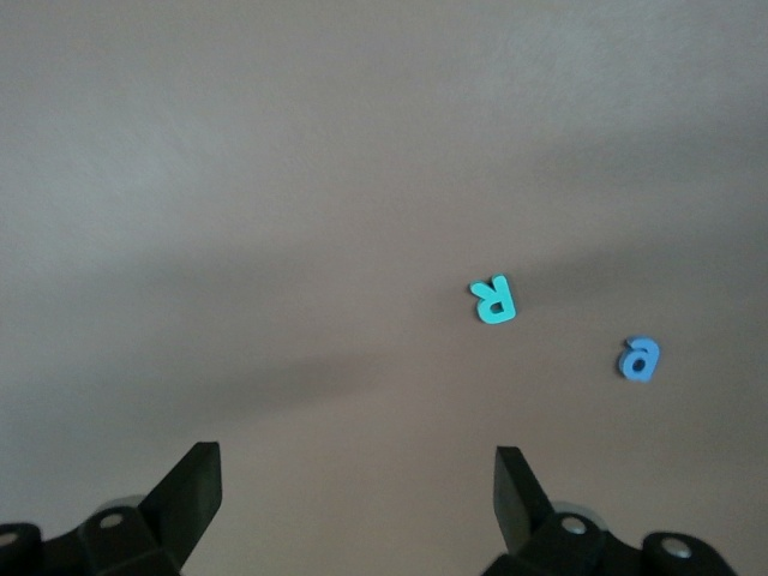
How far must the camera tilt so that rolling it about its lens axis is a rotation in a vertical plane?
around 75°
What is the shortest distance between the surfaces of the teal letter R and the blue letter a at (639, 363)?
around 9 cm
